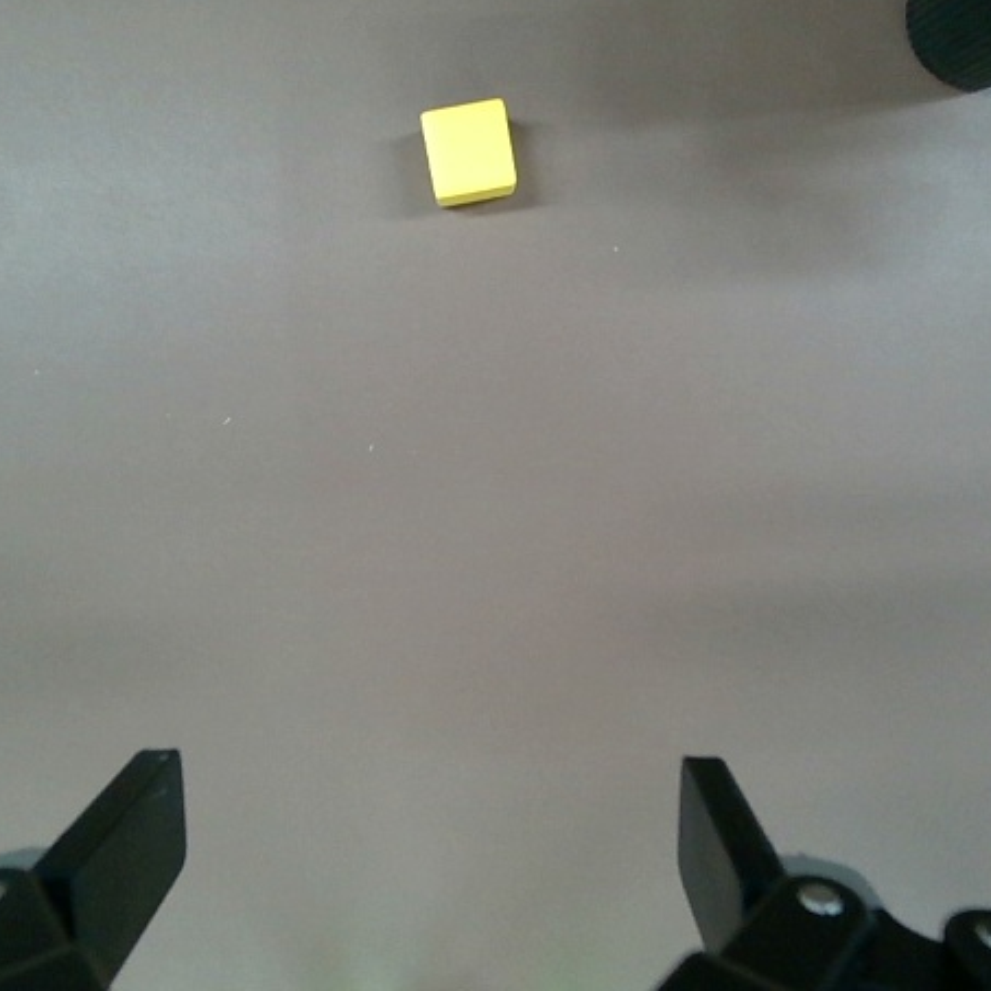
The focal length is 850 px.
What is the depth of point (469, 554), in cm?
59.4
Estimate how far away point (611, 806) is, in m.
0.63
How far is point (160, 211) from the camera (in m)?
0.55
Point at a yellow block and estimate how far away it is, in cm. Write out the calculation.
Position in the image: (469, 136)
Edges: (462, 106), (478, 199)
Apparent size = √((478 - 462)² + (199 - 106)²) = 94 px
Physical size ≈ 5.3 cm
Distance from the camera = focal length · physical size / apparent size = 850 · 5.3 / 94 = 47.9 cm
